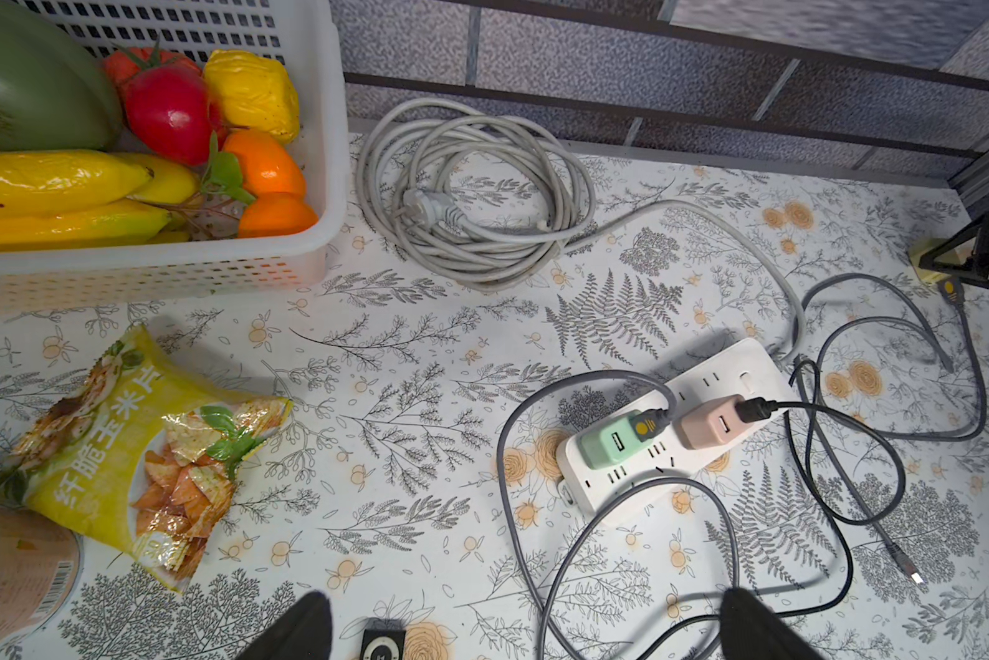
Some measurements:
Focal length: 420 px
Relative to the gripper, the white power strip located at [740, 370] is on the right.
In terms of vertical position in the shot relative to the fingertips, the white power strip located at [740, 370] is further up.
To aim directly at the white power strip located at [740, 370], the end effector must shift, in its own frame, down.
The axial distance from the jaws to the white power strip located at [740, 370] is 28.7 centimeters.
